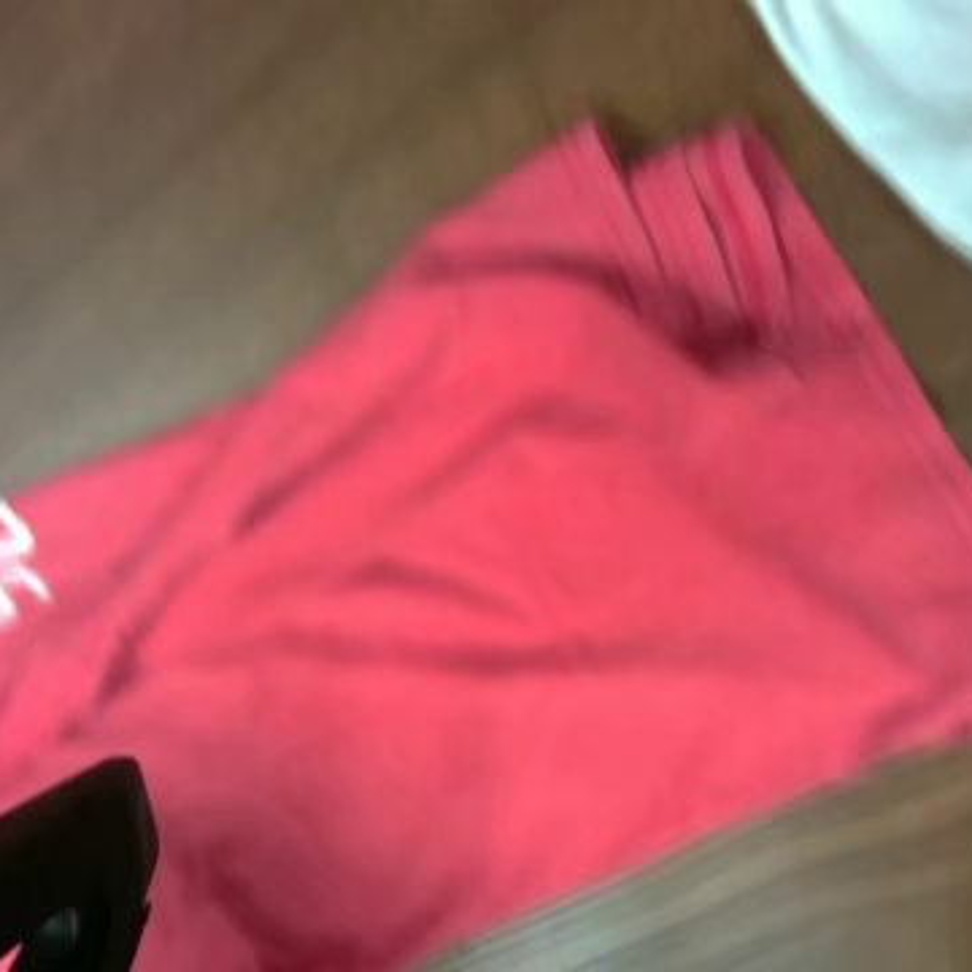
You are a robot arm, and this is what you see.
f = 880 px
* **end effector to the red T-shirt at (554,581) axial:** 24.4 cm.
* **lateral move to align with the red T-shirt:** 1.7 cm left.
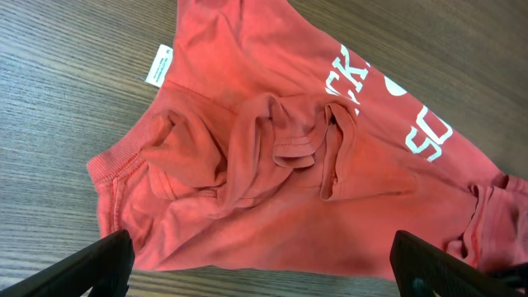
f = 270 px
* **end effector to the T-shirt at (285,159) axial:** 12.1 cm.
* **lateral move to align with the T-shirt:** 1.7 cm right.
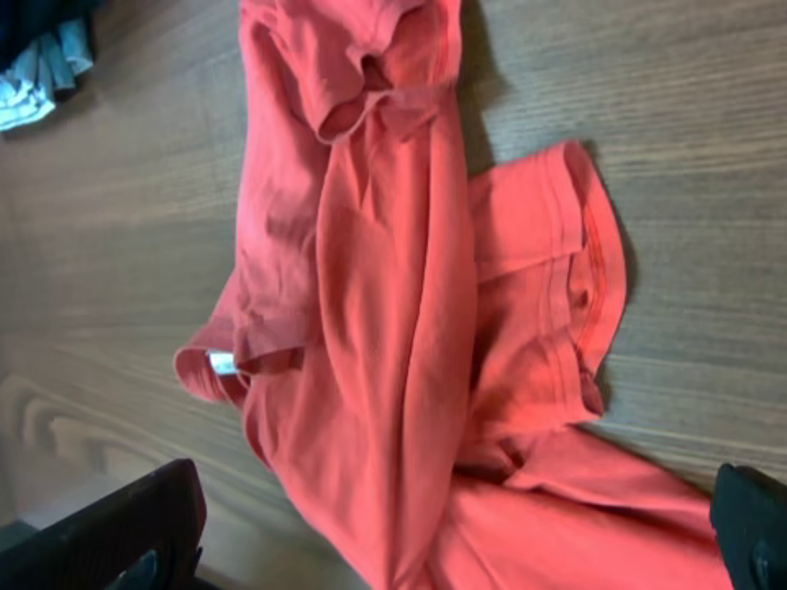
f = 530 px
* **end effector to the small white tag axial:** 22.5 cm.
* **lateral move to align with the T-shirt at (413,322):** 2.8 cm left.
